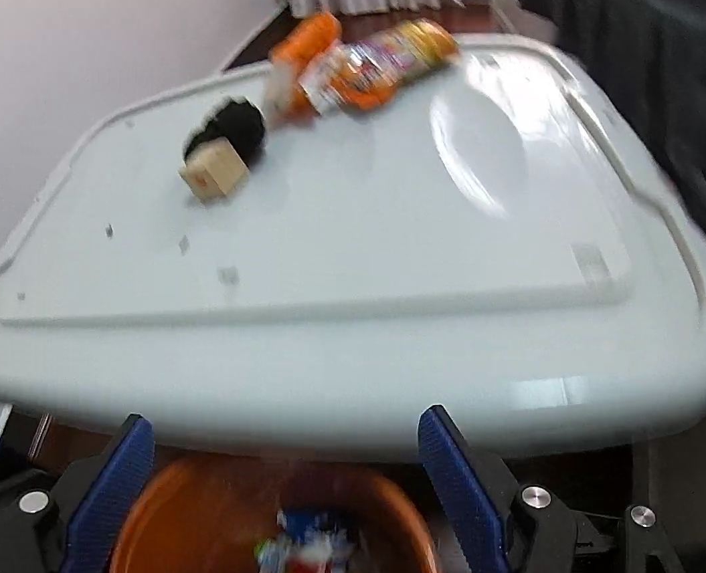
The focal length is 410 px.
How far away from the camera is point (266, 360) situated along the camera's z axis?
0.209 m

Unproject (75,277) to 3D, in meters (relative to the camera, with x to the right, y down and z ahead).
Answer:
(-0.229, -0.011, 0.288)

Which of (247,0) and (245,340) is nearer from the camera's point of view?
(245,340)

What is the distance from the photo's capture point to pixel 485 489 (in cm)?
7.8

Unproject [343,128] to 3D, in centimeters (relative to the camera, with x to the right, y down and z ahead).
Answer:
(-0.5, -13.9, 34.4)

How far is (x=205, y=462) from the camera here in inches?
10.38

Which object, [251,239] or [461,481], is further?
[251,239]

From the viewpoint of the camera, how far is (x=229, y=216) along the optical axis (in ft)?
0.965

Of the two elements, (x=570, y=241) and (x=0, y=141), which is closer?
(x=570, y=241)

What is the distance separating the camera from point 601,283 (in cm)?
20.4

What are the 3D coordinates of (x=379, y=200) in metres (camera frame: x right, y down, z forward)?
(0.019, -0.058, 0.276)

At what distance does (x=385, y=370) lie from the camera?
196 millimetres

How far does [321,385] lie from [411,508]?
0.106m

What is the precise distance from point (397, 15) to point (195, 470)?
1980mm

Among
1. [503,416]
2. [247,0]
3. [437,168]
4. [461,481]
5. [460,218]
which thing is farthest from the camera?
[247,0]

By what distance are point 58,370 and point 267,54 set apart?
5.437ft

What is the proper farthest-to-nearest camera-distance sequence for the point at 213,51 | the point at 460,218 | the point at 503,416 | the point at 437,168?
the point at 213,51, the point at 437,168, the point at 460,218, the point at 503,416

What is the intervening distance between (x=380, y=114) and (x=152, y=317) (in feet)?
0.840

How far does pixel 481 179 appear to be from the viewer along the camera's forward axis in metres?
0.274

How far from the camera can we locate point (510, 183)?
10.49 inches

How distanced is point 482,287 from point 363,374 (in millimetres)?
80

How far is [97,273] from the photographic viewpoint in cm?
28.4

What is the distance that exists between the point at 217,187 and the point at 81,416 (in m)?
0.198
